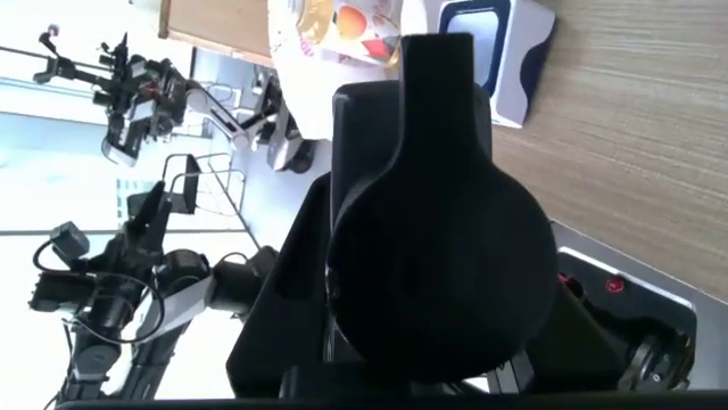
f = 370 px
**What's the distance to the white scanner at x=499, y=51 from the camera position? In cm, please.**
32.8

**How far is point x=192, y=275 from where the picture was taken? In cm, please.**
57.2

**Tell me which of point x=152, y=281 and point x=283, y=124 sits nearer to the lens.**
point x=152, y=281

**Say how far the white scanner at x=499, y=51 is from point x=151, y=318. In cm, please.**
57.5

**Which is at a greater distance from the camera, point x=151, y=318 or point x=647, y=18?**
point x=151, y=318

